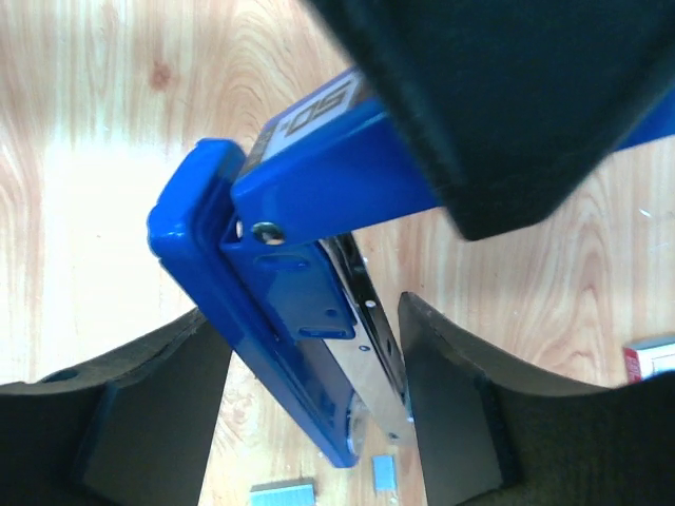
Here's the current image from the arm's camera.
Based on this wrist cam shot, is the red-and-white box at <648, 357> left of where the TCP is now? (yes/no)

no

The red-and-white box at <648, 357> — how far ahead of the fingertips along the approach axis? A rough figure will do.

1 in

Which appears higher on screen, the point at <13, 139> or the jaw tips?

the point at <13, 139>

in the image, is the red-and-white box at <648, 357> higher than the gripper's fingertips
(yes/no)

no

